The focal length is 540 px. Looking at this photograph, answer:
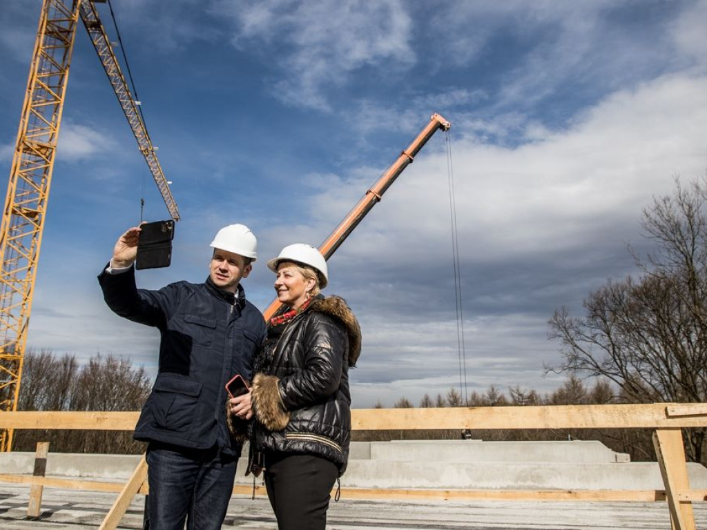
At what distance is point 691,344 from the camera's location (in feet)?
74.5

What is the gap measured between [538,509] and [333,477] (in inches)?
172

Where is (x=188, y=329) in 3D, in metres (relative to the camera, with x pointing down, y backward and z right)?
(0.30, -2.52, -0.77)

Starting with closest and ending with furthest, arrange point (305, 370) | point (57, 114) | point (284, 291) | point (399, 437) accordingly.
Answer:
point (305, 370) < point (284, 291) < point (57, 114) < point (399, 437)

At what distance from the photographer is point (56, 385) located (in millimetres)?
37938

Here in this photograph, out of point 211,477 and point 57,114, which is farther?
point 57,114

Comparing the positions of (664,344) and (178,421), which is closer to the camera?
(178,421)

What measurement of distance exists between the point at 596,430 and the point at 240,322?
31484 mm

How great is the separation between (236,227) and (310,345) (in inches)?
32.2

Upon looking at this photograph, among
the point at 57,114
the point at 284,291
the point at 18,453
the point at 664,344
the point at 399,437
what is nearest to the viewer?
the point at 284,291

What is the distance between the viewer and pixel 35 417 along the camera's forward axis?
489cm

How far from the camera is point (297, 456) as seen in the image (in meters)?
2.18

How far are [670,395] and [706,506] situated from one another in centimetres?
2006

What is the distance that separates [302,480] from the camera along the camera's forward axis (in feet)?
7.07

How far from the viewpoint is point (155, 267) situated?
2.30 meters

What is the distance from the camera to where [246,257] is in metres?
2.78

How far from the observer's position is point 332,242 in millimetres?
17438

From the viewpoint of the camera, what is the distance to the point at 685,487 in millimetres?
3229

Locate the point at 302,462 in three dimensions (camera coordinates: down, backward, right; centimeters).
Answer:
(80, -217, -21)

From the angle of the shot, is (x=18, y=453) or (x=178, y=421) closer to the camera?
(x=178, y=421)

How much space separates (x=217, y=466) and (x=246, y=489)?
1.70 metres

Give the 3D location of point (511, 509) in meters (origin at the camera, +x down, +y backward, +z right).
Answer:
(2.60, -5.70, 1.68)

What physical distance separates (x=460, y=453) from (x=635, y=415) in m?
10.5
